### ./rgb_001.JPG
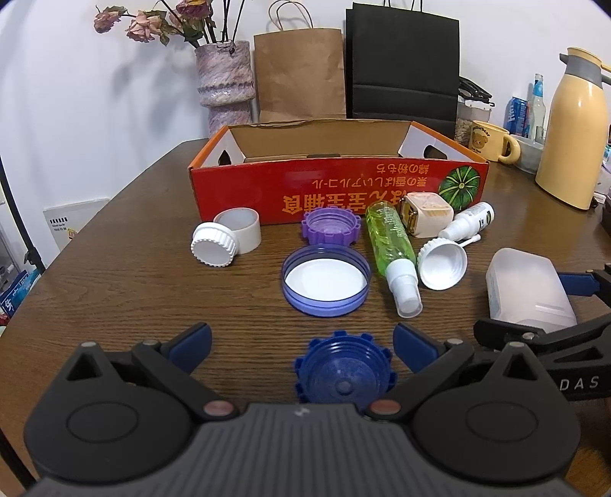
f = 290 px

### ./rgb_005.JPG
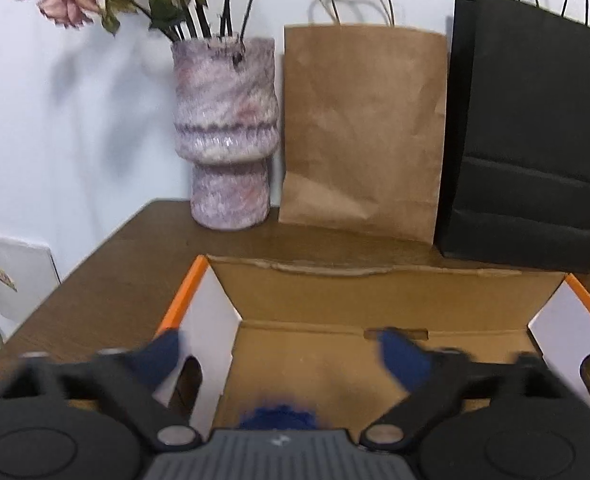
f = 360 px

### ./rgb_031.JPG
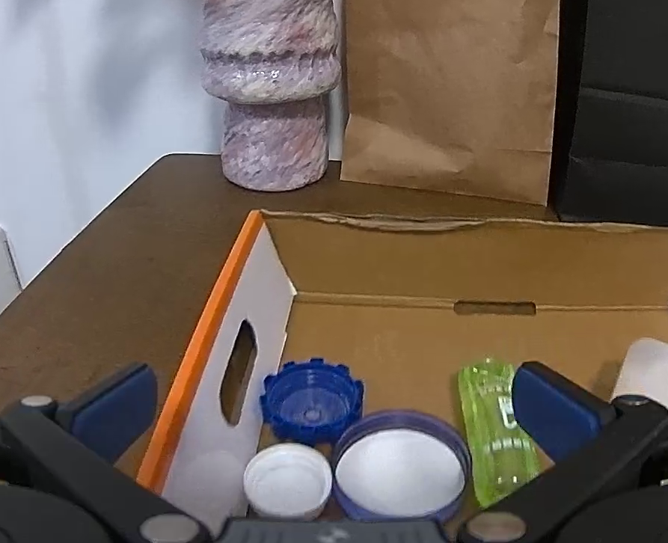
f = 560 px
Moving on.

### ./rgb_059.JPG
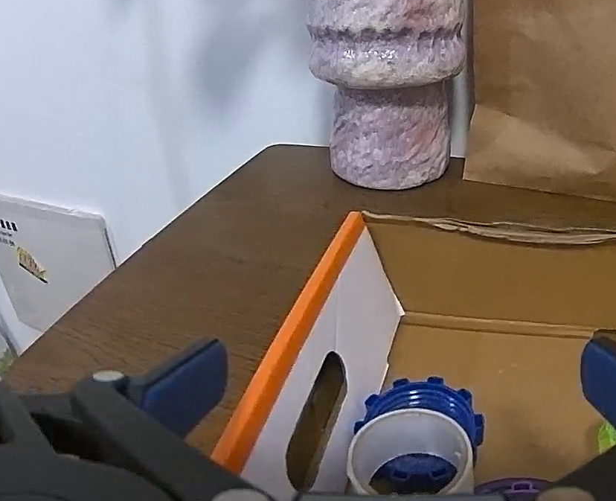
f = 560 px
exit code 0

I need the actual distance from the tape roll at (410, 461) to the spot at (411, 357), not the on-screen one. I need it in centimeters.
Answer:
About 9.6 centimeters.
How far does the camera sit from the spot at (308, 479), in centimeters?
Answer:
About 20.0 centimeters.
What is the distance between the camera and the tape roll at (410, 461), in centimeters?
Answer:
About 20.4 centimeters.
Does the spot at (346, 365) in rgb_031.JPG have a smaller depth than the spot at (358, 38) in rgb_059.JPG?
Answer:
Yes.
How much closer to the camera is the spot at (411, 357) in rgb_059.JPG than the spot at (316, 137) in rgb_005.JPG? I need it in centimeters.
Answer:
15.0 centimeters.
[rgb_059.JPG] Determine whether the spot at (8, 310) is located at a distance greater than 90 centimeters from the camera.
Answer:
Yes.
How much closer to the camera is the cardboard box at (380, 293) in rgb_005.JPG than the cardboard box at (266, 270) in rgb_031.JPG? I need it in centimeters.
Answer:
6.5 centimeters.
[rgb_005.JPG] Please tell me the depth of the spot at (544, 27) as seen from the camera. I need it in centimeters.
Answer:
About 27.9 centimeters.
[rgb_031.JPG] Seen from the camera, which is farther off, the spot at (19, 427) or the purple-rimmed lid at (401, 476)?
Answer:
The purple-rimmed lid at (401, 476).
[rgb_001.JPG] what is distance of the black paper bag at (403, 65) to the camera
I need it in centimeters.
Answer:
About 50.2 centimeters.
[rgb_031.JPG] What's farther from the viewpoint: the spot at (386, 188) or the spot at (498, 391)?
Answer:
The spot at (386, 188).
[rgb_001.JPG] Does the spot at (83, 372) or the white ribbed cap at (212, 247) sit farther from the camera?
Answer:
The white ribbed cap at (212, 247).
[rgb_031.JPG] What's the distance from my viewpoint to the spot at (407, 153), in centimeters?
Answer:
About 54.1 centimeters.
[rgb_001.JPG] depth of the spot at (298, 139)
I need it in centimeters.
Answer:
About 46.5 centimeters.
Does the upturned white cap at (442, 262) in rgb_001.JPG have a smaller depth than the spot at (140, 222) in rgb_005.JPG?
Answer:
Yes.
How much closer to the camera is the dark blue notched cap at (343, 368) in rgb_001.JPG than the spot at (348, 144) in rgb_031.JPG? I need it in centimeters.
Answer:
42.4 centimeters.
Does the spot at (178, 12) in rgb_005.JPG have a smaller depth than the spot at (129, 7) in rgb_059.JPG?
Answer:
Yes.
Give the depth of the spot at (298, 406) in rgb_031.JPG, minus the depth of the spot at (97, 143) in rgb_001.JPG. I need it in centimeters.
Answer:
-40.9 centimeters.
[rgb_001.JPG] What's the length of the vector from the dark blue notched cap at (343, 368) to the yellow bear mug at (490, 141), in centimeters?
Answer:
About 63.3 centimeters.
